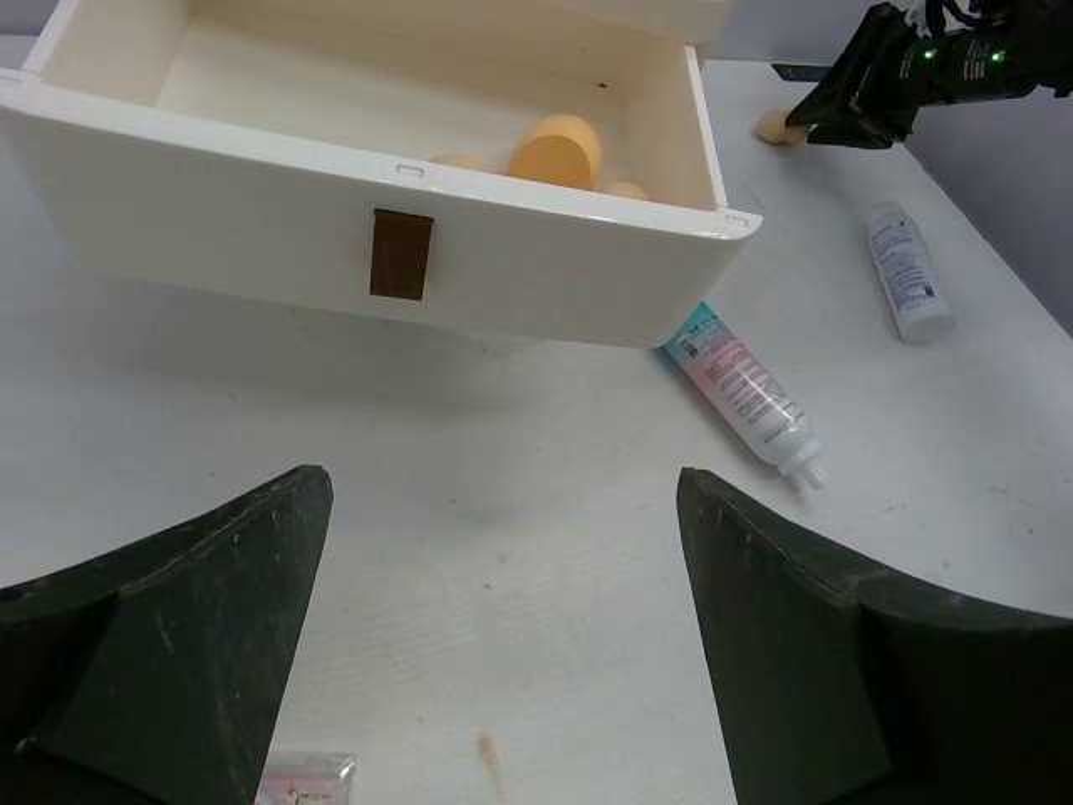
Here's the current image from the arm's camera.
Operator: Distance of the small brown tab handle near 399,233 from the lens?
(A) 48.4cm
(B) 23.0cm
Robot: B
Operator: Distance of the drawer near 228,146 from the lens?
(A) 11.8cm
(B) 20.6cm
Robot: B
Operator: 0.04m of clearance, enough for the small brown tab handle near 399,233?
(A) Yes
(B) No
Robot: A
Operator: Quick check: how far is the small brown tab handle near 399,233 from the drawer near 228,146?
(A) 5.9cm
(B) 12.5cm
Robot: A
